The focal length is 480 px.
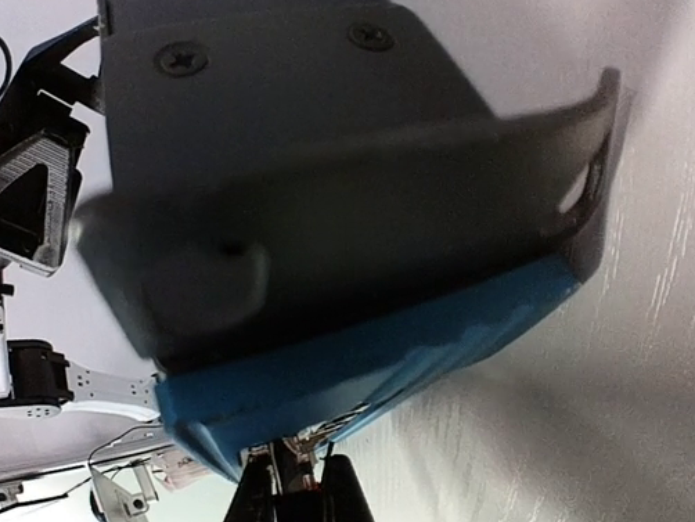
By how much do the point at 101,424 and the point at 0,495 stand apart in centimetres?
35.1

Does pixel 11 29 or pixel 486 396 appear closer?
pixel 486 396

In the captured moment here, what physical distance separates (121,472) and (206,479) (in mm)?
216

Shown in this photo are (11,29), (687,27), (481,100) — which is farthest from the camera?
(11,29)

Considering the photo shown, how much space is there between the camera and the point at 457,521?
9.2 cm

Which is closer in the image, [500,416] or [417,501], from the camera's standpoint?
[500,416]

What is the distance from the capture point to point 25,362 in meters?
0.478

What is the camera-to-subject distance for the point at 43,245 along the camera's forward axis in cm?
20.2

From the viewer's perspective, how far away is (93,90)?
0.861ft

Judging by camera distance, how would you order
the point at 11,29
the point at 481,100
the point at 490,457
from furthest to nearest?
the point at 11,29 > the point at 490,457 > the point at 481,100

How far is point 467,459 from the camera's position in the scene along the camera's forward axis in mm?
83

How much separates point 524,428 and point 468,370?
0.047 ft

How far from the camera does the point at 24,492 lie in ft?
2.855

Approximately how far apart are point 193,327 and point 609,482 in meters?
0.052

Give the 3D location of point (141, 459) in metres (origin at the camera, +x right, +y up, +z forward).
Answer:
(-0.460, -0.462, 0.958)

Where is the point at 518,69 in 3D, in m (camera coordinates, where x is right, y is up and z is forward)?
(0.020, 0.021, 0.049)

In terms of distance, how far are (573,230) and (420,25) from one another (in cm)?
3.5

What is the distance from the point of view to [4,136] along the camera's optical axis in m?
0.222

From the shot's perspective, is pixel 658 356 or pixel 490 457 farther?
pixel 490 457

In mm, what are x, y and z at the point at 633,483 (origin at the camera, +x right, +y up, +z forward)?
(34, -26, 45)

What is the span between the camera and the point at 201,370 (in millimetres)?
33

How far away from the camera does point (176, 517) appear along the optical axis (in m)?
1.108

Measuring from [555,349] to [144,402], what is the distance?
0.713 m
